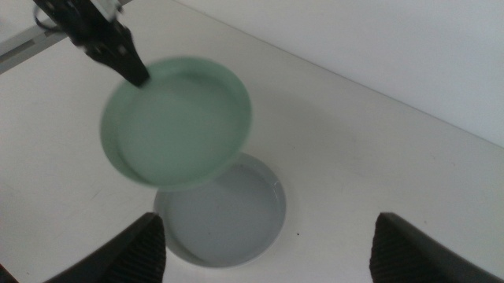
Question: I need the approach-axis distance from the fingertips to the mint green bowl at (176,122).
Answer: 0.333 m

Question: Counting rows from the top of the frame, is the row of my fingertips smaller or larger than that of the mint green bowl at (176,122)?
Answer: Larger

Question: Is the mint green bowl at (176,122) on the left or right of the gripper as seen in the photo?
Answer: Left

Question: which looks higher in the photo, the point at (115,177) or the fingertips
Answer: The point at (115,177)

